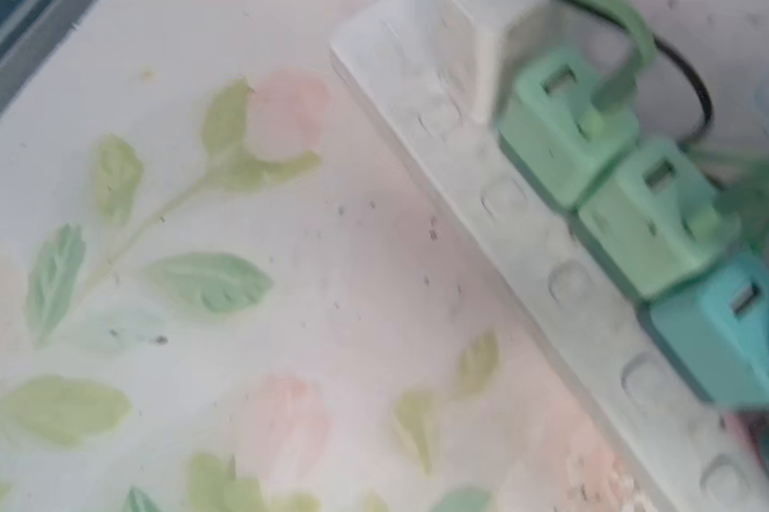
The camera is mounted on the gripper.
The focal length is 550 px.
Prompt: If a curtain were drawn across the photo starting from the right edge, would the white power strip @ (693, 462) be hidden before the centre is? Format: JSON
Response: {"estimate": "yes"}

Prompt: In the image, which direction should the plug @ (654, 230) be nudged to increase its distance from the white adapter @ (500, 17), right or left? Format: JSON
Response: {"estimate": "right"}

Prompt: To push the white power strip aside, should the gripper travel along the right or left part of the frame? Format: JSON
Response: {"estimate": "right"}

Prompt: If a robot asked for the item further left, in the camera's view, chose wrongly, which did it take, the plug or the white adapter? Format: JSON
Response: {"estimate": "the plug"}

